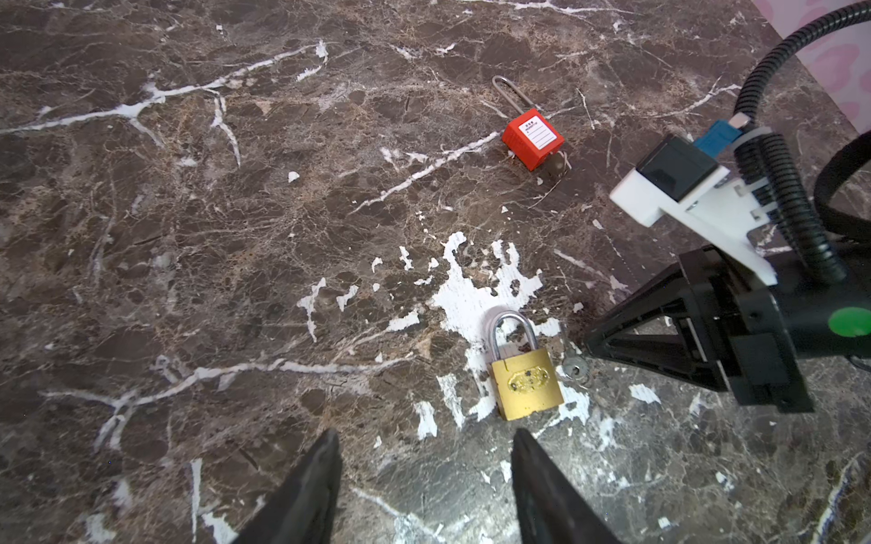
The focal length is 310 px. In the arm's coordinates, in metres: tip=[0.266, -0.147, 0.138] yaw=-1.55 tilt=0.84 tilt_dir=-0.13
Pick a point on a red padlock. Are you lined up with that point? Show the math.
Red padlock: pixel (531, 139)
Where the gripper would land if lowered vertically: (389, 419)
Gap right in the image: about 0.127 m
Gap up in the image: about 0.227 m
Image right, in the arm's axes = (cos(yaw), sin(yaw)) = (cos(-1.55), sin(-1.55)) = (0.021, -1.000)
Image up, in the arm's axes = (-sin(yaw), cos(yaw)) = (1.000, 0.021)
Move = gap right * image right + gap up * image up = 0.127 * (0.021, -1.000) + 0.227 * (1.000, 0.021) = (0.230, -0.122) m
New position = tip + move = (0.266, -0.147) + (0.230, -0.122) = (0.496, -0.269) m
Distance to move = sqrt(0.230^2 + (-0.122)^2) = 0.260 m
Lined up (within 0.02 m)? 0.260 >= 0.02, so no
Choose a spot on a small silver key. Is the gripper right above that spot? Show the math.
Small silver key: pixel (574, 370)
Where the gripper would land if lowered vertically: (389, 419)
Gap right in the image: about 0.151 m
Gap up in the image: about 0.031 m
Image right, in the arm's axes = (cos(yaw), sin(yaw)) = (cos(-1.55), sin(-1.55)) = (0.021, -1.000)
Image up, in the arm's axes = (-sin(yaw), cos(yaw)) = (1.000, 0.021)
Move = gap right * image right + gap up * image up = 0.151 * (0.021, -1.000) + 0.031 * (1.000, 0.021) = (0.034, -0.150) m
New position = tip + move = (0.266, -0.147) + (0.034, -0.150) = (0.300, -0.297) m
Distance to move = sqrt(0.034^2 + (-0.150)^2) = 0.154 m
Lined up (within 0.02 m)? 0.154 >= 0.02, so no
